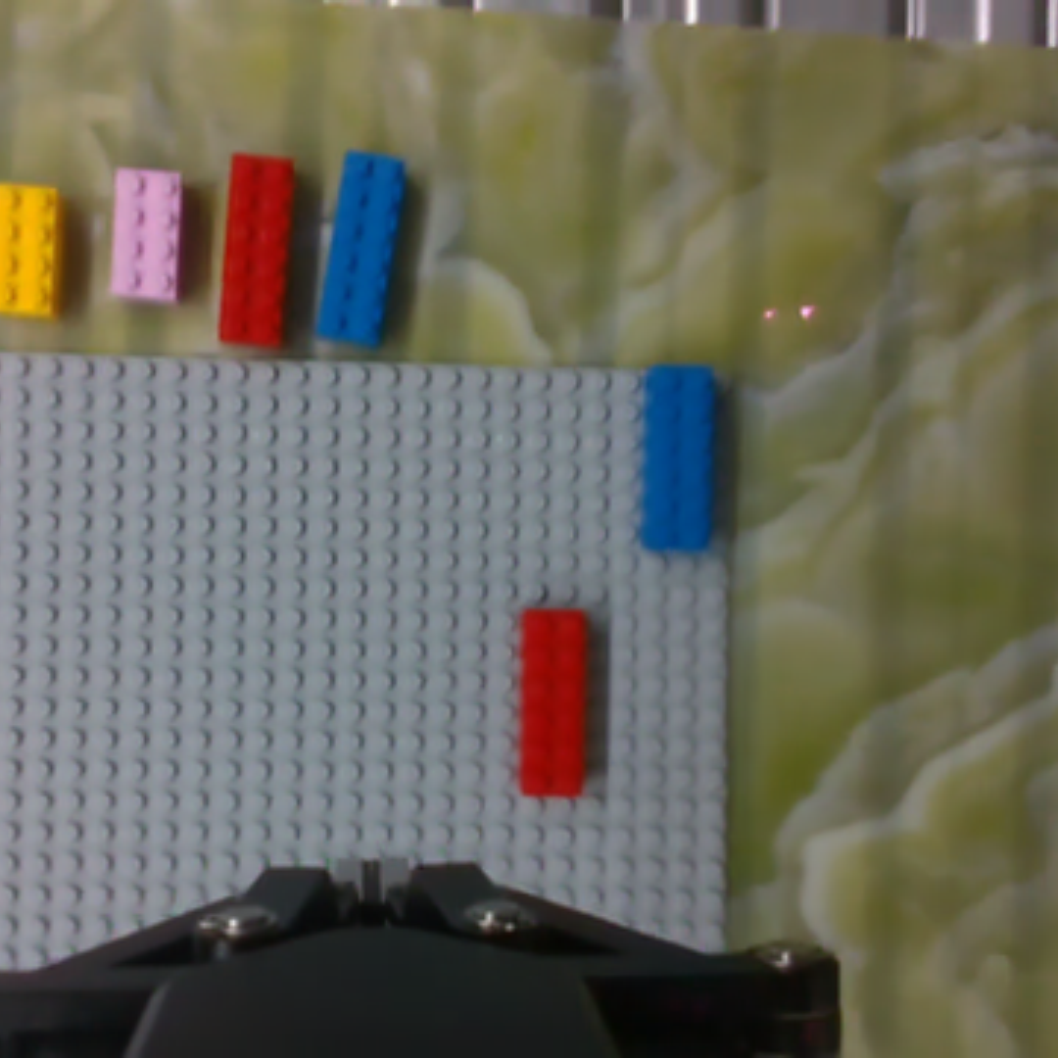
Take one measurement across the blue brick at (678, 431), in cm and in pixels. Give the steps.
Physical size ≈ 4.8 cm
Edge pixels: (678, 365), (678, 551)
Apparent size = 551 - 365 = 186 px
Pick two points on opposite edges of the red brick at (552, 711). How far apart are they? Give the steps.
Physical size ≈ 4.8 cm
Edge pixels: (551, 794), (555, 609)
Apparent size = √((555 - 551)² + (794 - 609)²) = 185 px
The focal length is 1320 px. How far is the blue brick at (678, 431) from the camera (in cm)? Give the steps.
Distance = focal length × physical size / apparent size = 1320 × 4.8 / 186 = 34.1 cm
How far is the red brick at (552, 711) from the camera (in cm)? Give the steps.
Distance = focal length × physical size / apparent size = 1320 × 4.8 / 185 = 34.2 cm
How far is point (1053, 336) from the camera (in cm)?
35.6
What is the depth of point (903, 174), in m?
0.355
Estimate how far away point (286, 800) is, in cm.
34.2
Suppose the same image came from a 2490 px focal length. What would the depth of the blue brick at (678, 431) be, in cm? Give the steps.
Distance = focal length × physical size / apparent size = 2490 × 4.8 / 186 = 64.3 cm
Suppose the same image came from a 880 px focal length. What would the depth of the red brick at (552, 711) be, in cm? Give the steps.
Distance = focal length × physical size / apparent size = 880 × 4.8 / 185 = 22.8 cm
